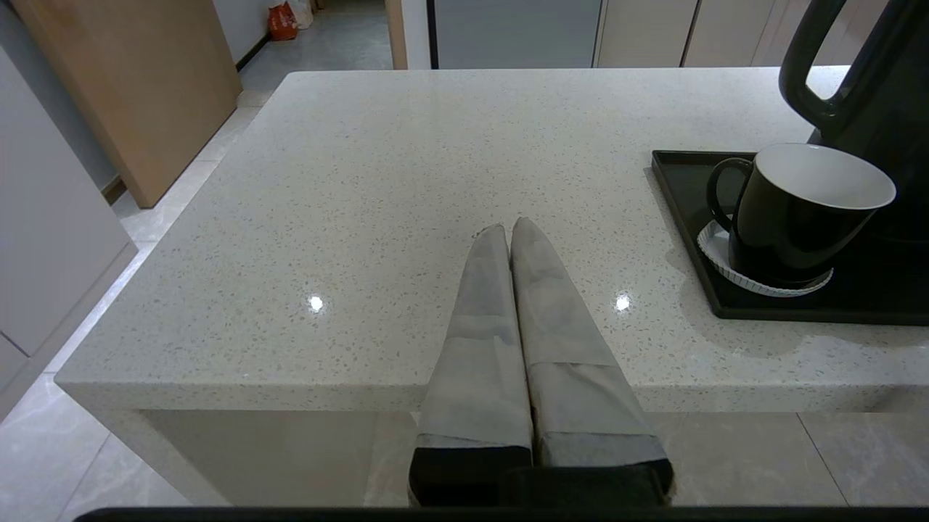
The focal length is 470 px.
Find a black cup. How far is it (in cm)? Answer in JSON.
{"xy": [814, 191], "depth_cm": 33.5}
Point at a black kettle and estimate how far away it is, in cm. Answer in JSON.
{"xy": [869, 120], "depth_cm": 38.1}
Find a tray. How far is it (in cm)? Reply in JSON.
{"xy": [875, 292], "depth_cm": 38.3}
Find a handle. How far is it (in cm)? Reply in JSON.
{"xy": [734, 162], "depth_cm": 39.8}
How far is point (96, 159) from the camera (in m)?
1.485
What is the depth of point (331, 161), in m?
0.545
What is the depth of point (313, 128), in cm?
60.2
